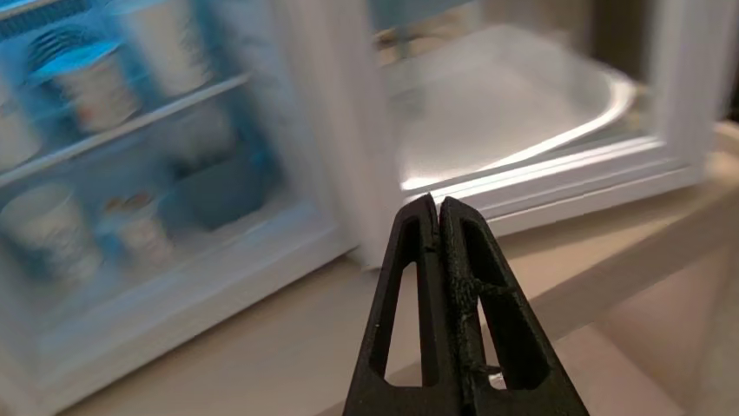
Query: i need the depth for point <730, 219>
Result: Roughly 0.647 meters.
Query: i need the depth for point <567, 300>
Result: Roughly 0.577 meters.
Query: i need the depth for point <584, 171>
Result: Roughly 0.570 meters.
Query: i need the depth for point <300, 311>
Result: Roughly 0.587 meters.
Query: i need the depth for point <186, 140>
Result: Roughly 0.596 meters.
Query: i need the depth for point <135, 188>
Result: Roughly 0.628 meters.
